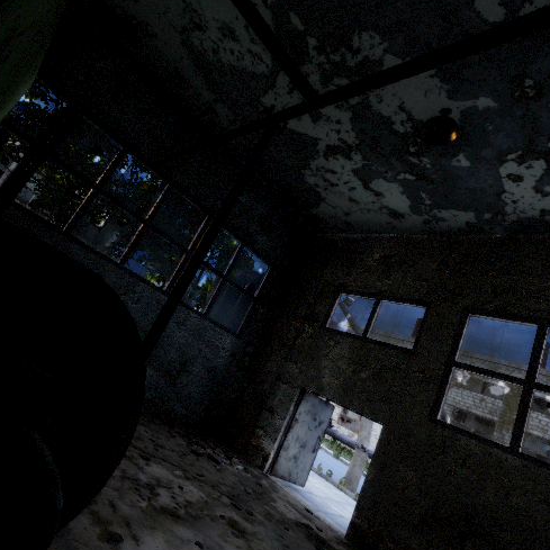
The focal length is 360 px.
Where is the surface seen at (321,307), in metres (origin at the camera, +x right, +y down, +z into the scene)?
(1.29, 0.91, 10.40)

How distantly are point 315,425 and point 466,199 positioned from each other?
21.6 ft

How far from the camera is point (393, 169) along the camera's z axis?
7700 millimetres

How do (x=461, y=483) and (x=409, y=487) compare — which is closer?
(x=461, y=483)

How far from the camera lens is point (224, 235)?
669 inches

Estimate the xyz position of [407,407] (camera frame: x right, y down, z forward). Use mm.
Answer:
(2670, 2677, 7601)

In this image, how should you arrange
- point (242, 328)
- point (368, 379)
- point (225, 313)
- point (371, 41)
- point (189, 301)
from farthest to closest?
point (189, 301), point (225, 313), point (242, 328), point (368, 379), point (371, 41)

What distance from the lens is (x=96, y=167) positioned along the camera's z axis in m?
11.2

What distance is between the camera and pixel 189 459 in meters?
6.84

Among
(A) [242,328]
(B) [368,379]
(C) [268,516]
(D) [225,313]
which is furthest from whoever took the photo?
(D) [225,313]

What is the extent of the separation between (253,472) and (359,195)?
276 inches

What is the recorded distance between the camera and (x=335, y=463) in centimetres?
1967

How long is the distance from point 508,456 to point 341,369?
3579mm

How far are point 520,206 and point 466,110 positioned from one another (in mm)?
2541

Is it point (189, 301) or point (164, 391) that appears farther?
point (189, 301)

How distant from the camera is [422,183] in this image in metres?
7.74

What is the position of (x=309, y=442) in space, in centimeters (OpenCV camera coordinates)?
(88, 435, 965)

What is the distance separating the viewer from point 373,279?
974 centimetres

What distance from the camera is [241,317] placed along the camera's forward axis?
37.4 feet

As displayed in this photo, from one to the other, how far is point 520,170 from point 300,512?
295 inches

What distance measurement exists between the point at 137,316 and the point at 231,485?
406 cm

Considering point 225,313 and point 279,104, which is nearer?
point 279,104

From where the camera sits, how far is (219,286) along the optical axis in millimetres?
9761
